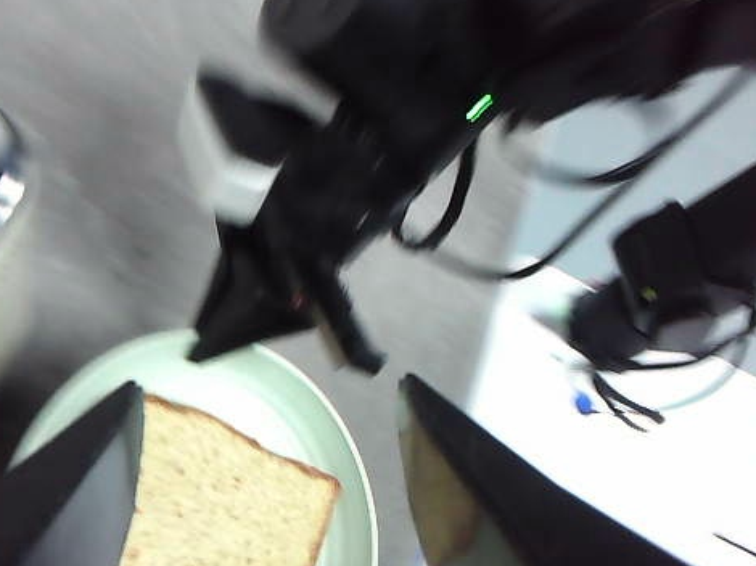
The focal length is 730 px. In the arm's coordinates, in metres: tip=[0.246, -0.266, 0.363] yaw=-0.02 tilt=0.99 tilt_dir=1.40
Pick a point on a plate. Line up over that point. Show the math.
Plate: pixel (349, 529)
Where the gripper would land: below the image
Error right in the image ≈ 0.108 m
Error up in the image ≈ 0.045 m
Image right, in the arm's axes = (cos(yaw), sin(yaw)) = (cos(-0.02), sin(-0.02)) = (1.000, -0.020)
Image up, in the arm's axes = (-sin(yaw), cos(yaw)) = (0.020, 1.000)
Move = error right × image right + error up × image up = 0.108 × (1.000, -0.020) + 0.045 × (0.020, 1.000) = (0.109, 0.043) m
Target = tip + move = (0.246, -0.266) + (0.109, 0.043) = (0.355, -0.223) m
Distance to move = √(0.109² + 0.043²) = 0.117 m
Lined up before the move (within 0.02 m)? 0.117 ≥ 0.02, so no
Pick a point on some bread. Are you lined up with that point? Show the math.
Bread: pixel (221, 520)
Where the gripper would land: below the image
Error right in the image ≈ 0.037 m
Error up in the image ≈ 0.046 m
Image right, in the arm's axes = (cos(yaw), sin(yaw)) = (cos(-0.02), sin(-0.02)) = (1.000, -0.020)
Image up, in the arm's axes = (-sin(yaw), cos(yaw)) = (0.020, 1.000)
Move = error right × image right + error up × image up = 0.037 × (1.000, -0.020) + 0.046 × (0.020, 1.000) = (0.038, 0.045) m
Target = tip + move = (0.246, -0.266) + (0.038, 0.045) = (0.284, -0.221) m
Distance to move = √(0.038² + 0.045²) = 0.059 m
Lined up (within 0.02 m)? 0.059 ≥ 0.02, so no
